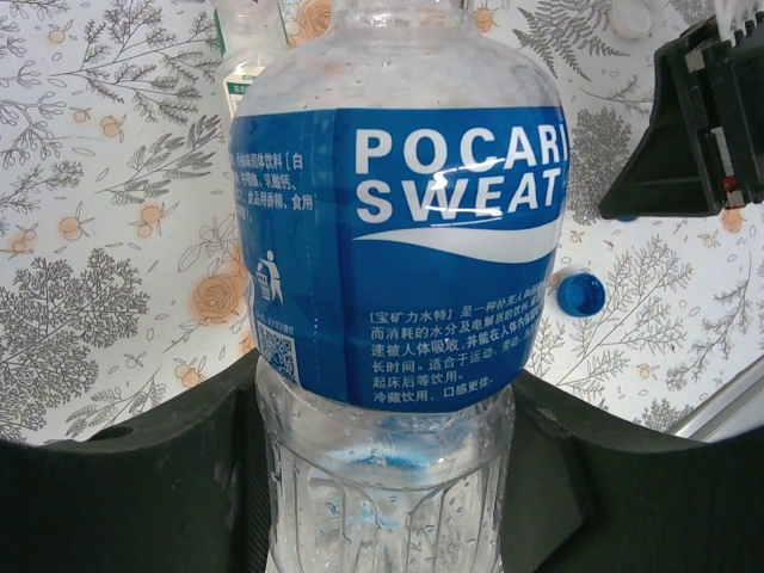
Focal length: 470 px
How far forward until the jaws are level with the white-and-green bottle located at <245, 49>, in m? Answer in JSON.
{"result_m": 0.199}

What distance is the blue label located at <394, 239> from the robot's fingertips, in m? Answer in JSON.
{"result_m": 0.087}

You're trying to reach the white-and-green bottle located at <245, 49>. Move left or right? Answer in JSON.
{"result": "left"}

